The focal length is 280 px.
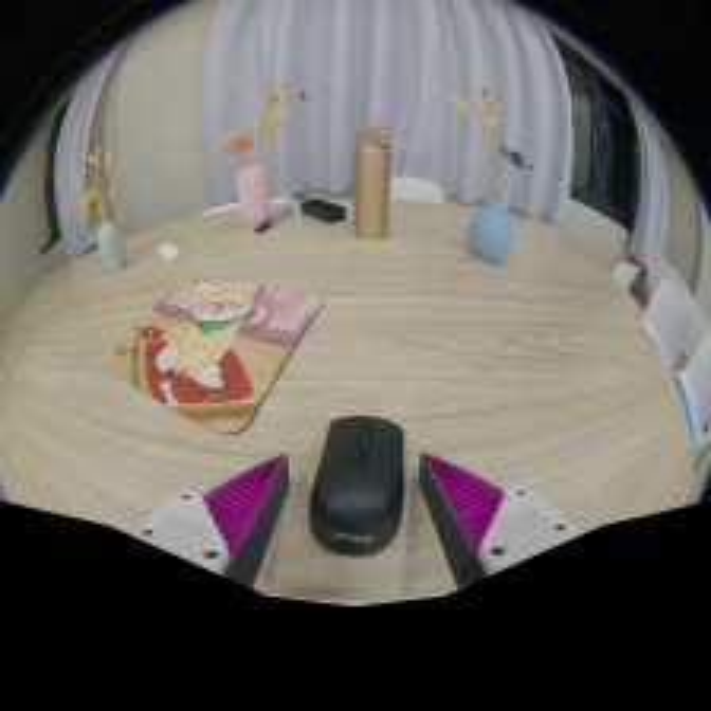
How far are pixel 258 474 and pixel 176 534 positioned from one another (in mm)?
65

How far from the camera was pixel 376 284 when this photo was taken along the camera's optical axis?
374 millimetres

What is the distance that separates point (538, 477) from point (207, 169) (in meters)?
1.38

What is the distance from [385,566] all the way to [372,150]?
1.717 feet

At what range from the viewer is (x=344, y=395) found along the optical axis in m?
0.25

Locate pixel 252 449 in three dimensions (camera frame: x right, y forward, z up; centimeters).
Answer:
(-8.4, 20.5, -7.6)

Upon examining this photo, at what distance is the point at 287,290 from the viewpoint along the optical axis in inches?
13.96

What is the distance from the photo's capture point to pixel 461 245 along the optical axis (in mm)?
490

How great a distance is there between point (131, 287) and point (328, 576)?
0.56 metres

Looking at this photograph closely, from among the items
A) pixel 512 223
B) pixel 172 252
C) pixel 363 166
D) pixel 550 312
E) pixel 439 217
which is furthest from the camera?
pixel 512 223

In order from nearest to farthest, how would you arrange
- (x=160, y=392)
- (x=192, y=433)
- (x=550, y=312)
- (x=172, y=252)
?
(x=192, y=433) → (x=160, y=392) → (x=550, y=312) → (x=172, y=252)

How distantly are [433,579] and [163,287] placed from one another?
52.8 centimetres

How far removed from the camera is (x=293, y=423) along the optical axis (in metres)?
0.22

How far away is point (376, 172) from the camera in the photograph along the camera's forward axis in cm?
39.4

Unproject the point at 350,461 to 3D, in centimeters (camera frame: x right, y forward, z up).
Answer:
(-0.3, 17.4, -7.1)

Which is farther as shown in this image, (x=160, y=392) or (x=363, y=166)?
(x=363, y=166)

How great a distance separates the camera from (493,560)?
56mm

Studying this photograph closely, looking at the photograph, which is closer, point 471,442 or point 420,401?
point 471,442

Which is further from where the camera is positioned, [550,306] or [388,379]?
[550,306]

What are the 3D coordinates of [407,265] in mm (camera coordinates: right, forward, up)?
(82, 418, 141)

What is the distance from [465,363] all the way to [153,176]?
1.50 metres

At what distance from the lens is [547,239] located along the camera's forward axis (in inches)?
24.32

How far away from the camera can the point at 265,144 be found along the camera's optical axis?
81.2 cm
